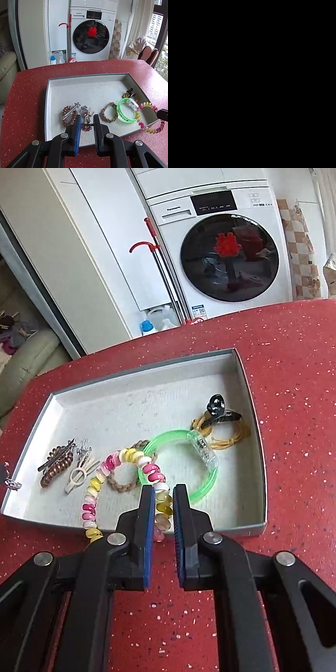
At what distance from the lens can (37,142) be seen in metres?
0.063

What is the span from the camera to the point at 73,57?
130.5cm

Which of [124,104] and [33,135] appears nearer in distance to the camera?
[33,135]

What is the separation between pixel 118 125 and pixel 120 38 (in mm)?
1416

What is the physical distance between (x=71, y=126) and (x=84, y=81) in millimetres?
234

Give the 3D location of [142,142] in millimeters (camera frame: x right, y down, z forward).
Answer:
(50, 49, 58)

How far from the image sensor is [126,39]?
1.375 meters

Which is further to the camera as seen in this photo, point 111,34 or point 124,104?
point 111,34

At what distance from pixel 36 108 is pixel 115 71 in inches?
13.57

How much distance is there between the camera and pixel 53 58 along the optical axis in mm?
1150

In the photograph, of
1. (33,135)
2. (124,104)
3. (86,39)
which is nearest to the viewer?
(33,135)

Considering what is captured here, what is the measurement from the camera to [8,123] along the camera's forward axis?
7.66 inches

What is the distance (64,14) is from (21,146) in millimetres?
1254

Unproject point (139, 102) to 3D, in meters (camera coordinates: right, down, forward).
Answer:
(0.182, 0.058, 0.271)

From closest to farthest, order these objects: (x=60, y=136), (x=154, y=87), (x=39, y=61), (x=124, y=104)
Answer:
(x=60, y=136)
(x=124, y=104)
(x=154, y=87)
(x=39, y=61)

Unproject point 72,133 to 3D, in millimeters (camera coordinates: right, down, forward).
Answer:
(-11, 45, 77)

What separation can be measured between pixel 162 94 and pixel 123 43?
4.481 ft

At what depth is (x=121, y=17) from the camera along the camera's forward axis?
113.0 cm

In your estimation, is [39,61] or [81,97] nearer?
[81,97]

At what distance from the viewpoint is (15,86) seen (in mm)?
310

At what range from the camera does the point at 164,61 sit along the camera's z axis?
346.7cm

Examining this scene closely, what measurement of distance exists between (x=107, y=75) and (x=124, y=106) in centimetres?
12.3

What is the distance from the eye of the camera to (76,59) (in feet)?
4.381
